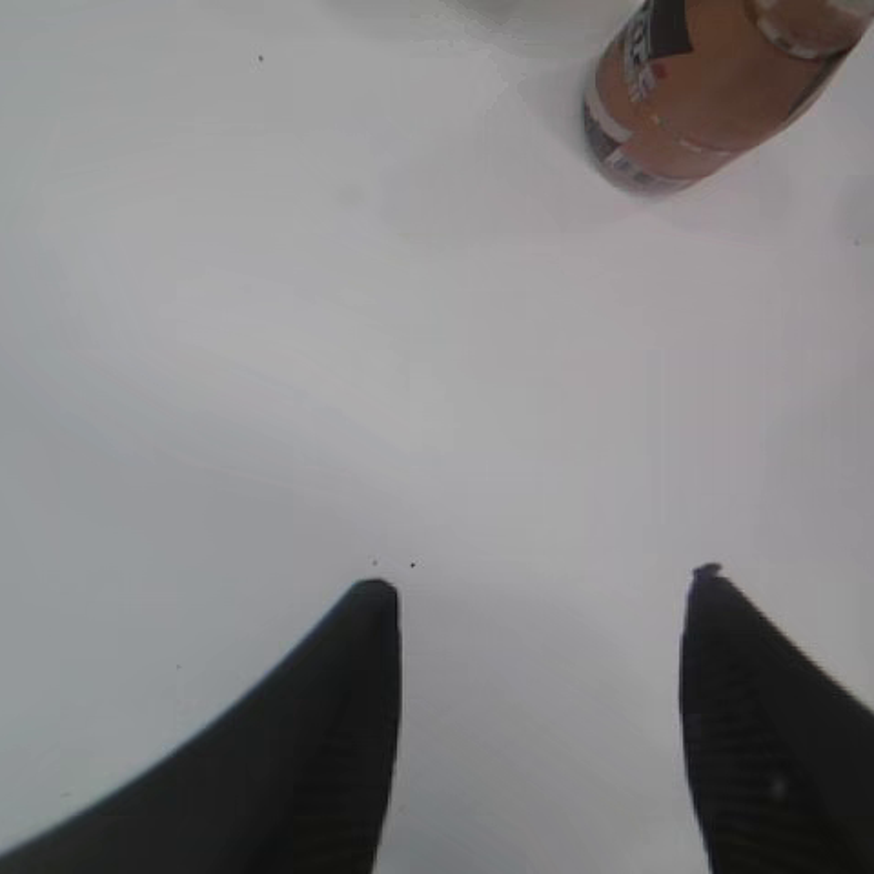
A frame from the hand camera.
Could you tell me how far to the left or right the bottle located at (698, 81) is from the fingers (mm)? Reply in plain English. Answer: Roughly 44mm to the right.
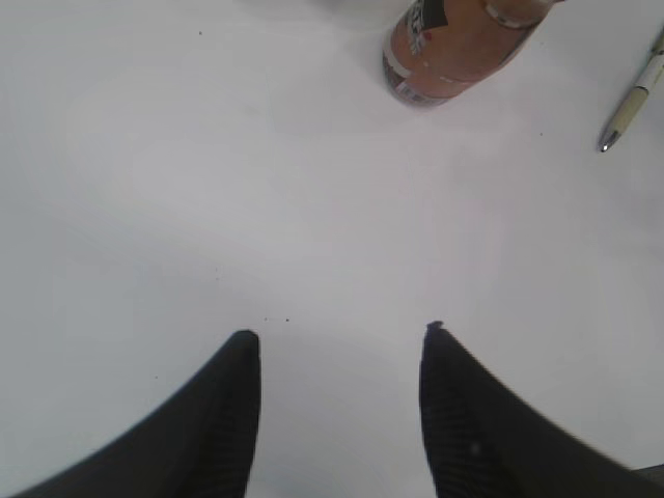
Could you tell me how far to the left or right the pen is from the fingers (mm)? Reply in plain English. Answer: Roughly 218mm to the right.
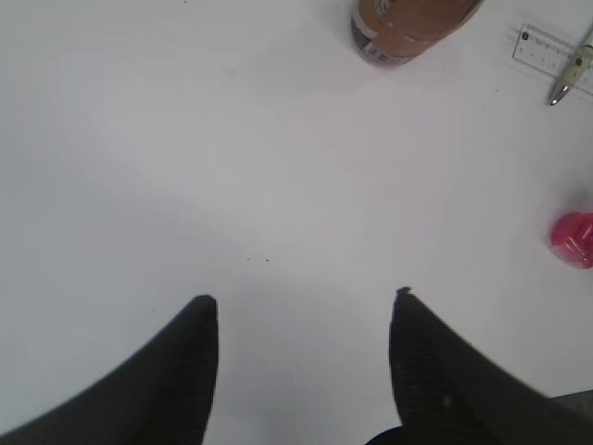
Could you tell me how far to the left or right the bottle located at (571, 236) is from the fingers (mm)? Reply in plain English. Answer: Roughly 200mm to the right.
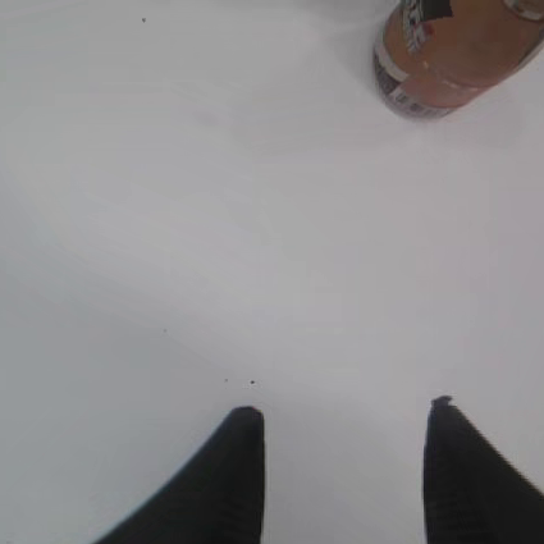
Could you tell me how far to the left or right the bottle is from the fingers (mm)? Reply in plain English. Answer: Roughly 40mm to the right.
